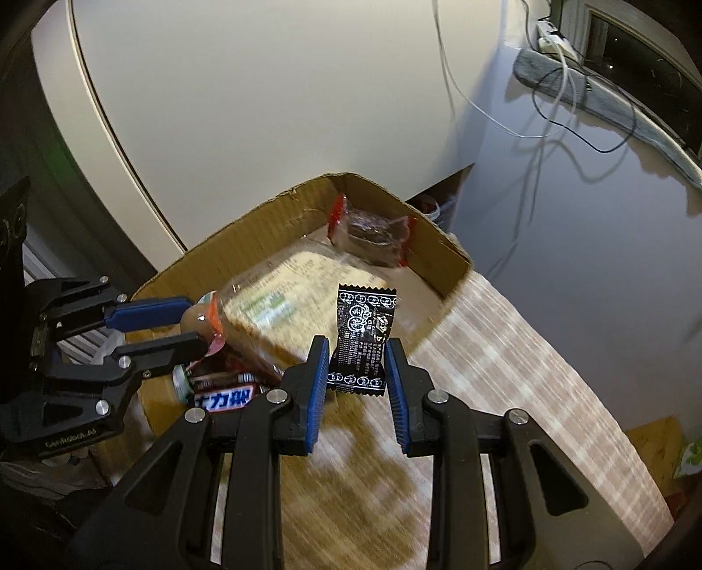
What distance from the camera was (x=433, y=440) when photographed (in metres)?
0.07

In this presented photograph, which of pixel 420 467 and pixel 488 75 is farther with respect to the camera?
pixel 488 75

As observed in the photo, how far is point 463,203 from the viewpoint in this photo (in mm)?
699

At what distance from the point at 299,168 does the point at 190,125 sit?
14.8cm

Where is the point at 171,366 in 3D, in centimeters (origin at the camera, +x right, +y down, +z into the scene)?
(-9.1, 4.5, 10.8)

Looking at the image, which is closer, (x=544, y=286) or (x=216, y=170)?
(x=216, y=170)

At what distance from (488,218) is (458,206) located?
10.3 centimetres

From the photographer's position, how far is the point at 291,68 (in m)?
0.21

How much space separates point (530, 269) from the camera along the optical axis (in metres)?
0.60

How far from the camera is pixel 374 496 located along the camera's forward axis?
0.490 feet

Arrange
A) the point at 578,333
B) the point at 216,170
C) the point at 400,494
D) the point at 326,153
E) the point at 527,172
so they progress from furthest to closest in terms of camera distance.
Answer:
the point at 578,333
the point at 527,172
the point at 326,153
the point at 216,170
the point at 400,494

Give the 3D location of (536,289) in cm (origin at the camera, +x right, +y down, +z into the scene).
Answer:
(49.6, 3.3, 60.8)

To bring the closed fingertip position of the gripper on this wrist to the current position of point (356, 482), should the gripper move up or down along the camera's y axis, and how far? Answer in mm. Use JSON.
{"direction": "down", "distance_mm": 115}

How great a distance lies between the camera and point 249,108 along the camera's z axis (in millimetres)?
214

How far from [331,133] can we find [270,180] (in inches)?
3.73

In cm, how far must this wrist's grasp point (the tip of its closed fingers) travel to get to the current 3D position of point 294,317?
4.5

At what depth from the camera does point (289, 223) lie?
0.861 ft

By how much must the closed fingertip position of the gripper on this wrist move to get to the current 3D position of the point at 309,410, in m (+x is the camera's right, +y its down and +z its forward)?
(-0.014, 0.004, -0.054)

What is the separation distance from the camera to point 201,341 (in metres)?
0.12

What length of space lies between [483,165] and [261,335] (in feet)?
2.11

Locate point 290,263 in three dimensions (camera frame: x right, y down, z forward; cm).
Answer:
(-4.5, -1.0, 19.2)

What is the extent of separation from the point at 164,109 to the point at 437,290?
297mm

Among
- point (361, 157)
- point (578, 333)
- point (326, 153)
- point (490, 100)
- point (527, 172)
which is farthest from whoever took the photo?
point (578, 333)

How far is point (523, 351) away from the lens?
0.662ft

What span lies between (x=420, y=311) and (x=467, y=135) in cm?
45.2

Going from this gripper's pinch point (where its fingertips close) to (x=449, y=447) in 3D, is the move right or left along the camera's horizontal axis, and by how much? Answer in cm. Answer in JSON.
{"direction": "right", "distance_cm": 2.4}

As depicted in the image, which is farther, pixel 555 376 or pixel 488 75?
pixel 488 75
